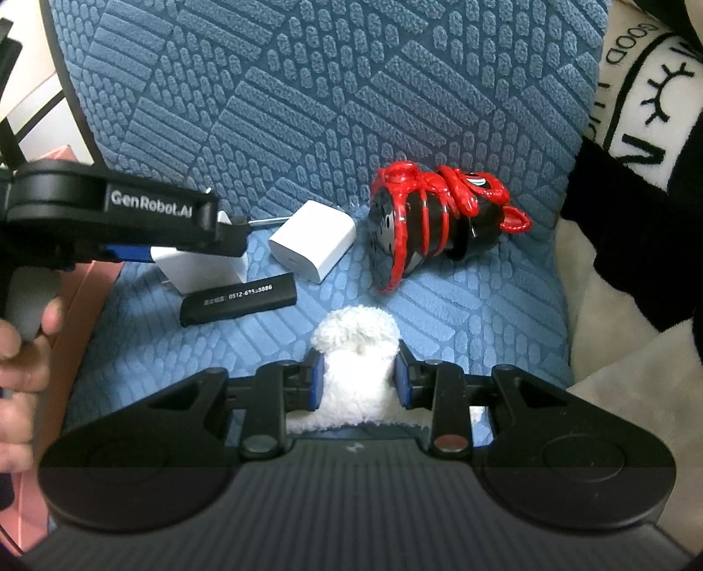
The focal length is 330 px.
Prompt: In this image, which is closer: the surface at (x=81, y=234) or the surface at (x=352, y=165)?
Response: the surface at (x=81, y=234)

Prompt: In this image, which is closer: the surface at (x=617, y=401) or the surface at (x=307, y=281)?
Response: the surface at (x=617, y=401)

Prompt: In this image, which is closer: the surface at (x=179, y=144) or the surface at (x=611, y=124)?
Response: the surface at (x=611, y=124)

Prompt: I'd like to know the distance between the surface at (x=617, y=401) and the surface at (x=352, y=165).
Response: 8 inches

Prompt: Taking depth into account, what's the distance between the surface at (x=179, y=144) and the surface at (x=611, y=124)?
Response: 11 inches

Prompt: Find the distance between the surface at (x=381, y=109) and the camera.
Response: 7 inches

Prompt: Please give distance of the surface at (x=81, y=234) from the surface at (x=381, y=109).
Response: 6 inches

